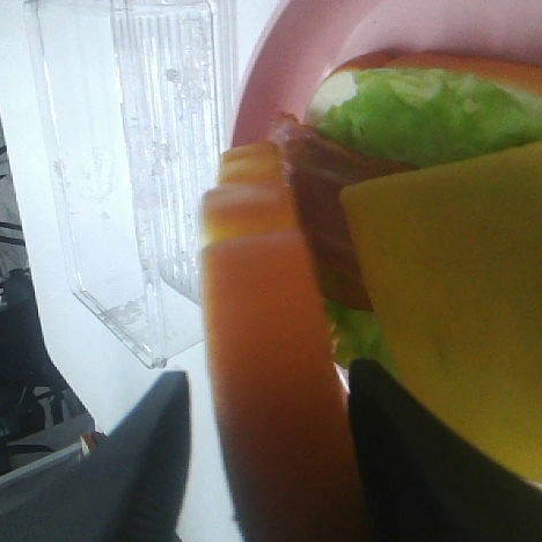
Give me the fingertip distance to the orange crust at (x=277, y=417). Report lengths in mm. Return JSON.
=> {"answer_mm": 25}
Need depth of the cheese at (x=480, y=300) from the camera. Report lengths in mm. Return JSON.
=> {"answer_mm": 143}
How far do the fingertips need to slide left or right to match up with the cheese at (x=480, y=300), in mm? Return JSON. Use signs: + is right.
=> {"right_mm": 55}
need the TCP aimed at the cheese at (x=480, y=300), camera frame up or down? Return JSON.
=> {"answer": "up"}
